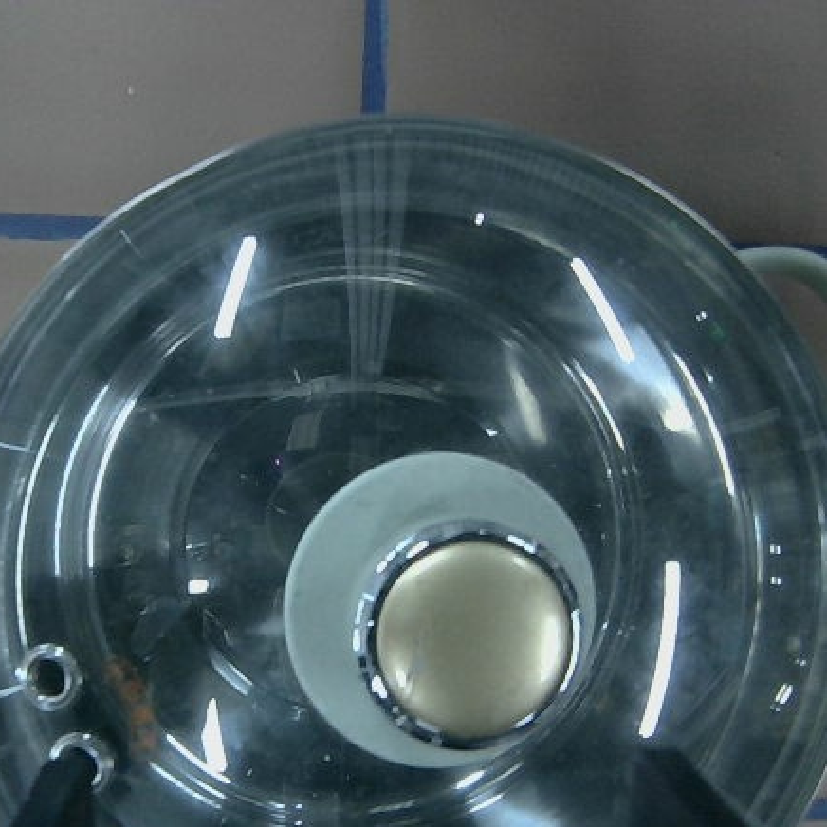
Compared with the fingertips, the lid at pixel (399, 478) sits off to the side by 10 millimeters right.
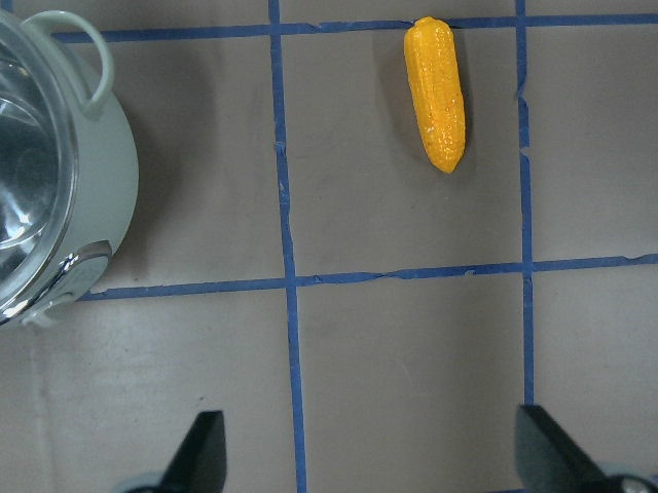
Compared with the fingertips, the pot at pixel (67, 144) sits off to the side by 187 millimeters left.
